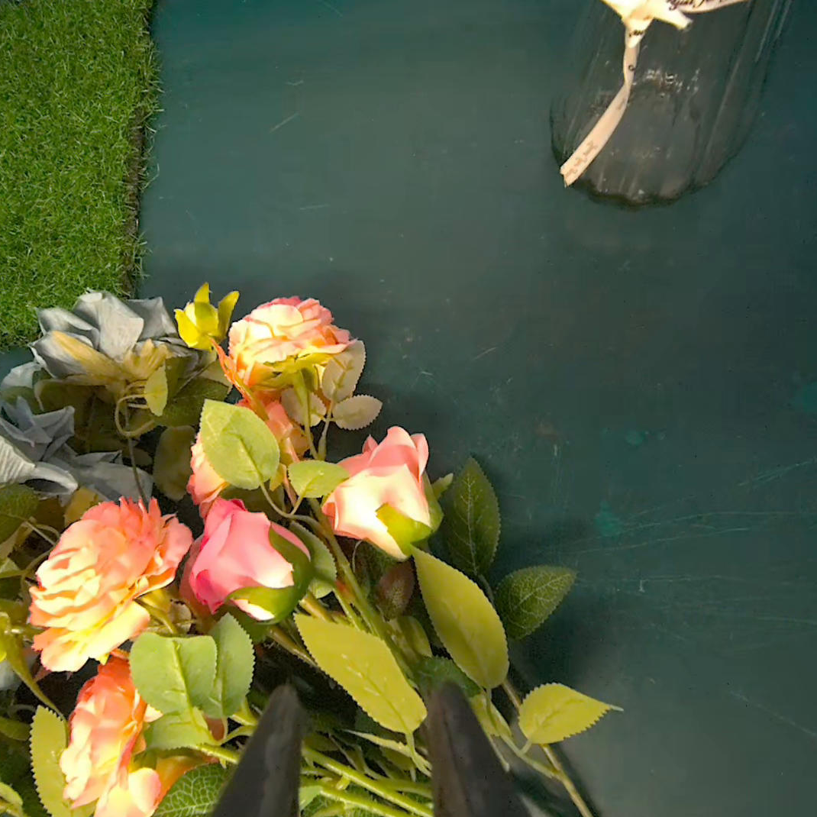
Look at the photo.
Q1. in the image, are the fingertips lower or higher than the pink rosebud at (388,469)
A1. Lower

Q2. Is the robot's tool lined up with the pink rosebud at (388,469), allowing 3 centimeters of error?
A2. No

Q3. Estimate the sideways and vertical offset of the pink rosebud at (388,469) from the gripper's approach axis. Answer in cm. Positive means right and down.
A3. [1.1, 4.3]

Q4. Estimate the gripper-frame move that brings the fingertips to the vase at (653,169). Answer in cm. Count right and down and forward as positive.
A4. [14.7, -8.3, 23.2]

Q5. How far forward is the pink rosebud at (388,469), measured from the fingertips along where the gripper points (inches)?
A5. 6.4

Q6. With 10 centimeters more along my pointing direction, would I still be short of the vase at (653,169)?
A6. Yes

